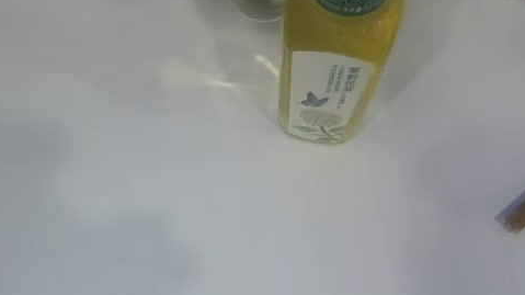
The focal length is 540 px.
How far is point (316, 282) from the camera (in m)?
0.369
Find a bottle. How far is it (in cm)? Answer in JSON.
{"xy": [342, 20], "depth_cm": 25.0}
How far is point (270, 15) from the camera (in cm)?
38.5
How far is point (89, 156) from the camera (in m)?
0.383
